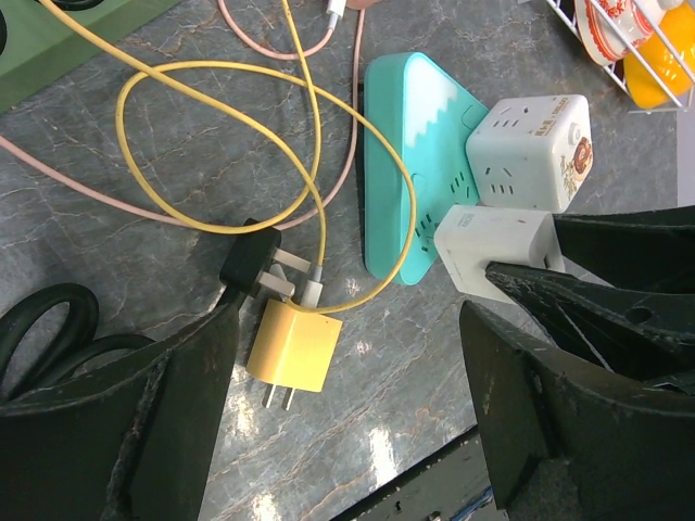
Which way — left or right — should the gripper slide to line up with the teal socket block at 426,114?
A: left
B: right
B: right
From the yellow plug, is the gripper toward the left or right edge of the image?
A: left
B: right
B: right
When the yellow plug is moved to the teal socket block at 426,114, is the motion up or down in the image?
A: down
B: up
B: up
